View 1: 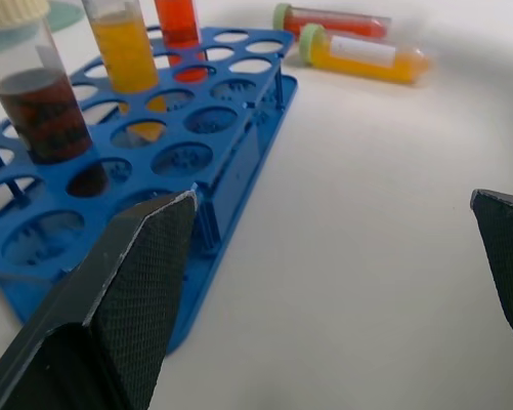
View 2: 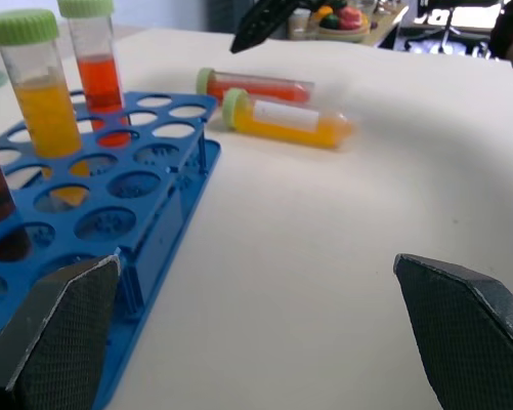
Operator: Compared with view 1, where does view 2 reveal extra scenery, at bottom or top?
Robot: top
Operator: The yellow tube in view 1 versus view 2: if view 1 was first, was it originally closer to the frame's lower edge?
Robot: no
